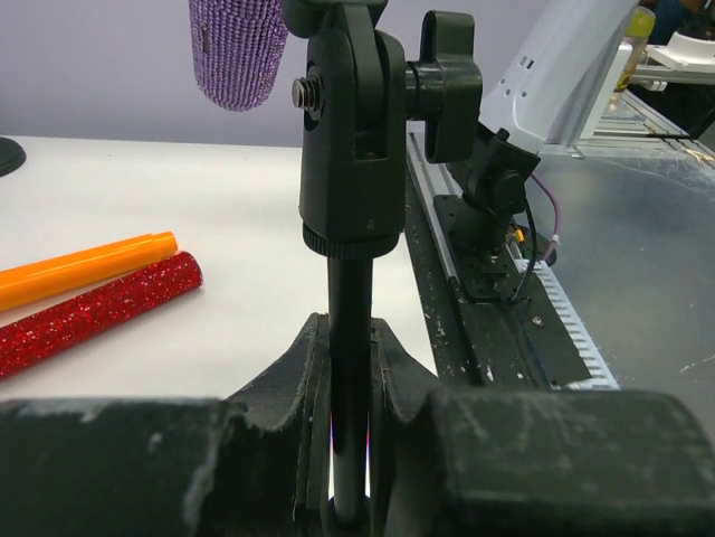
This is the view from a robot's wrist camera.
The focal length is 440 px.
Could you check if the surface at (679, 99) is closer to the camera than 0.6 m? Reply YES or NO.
NO
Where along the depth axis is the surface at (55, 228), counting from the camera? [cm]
50.2 cm
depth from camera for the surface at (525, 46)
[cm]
40.9 cm
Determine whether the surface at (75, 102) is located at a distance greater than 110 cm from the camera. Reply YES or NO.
NO
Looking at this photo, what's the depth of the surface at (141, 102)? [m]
0.697 m
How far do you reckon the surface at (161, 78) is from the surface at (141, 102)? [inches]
2.1 in
